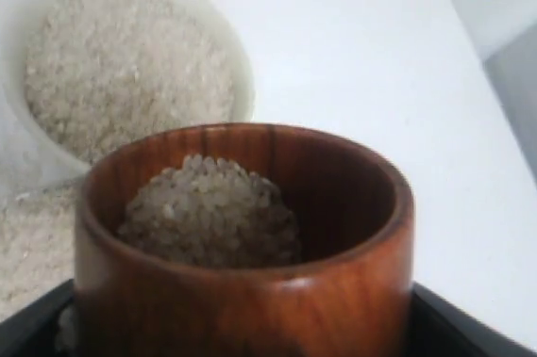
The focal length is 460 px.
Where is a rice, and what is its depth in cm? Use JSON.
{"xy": [123, 71], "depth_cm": 24.5}
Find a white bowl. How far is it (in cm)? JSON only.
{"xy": [18, 40], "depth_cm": 22.9}
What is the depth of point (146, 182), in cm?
11.8
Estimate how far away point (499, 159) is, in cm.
38.8
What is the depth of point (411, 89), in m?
0.37
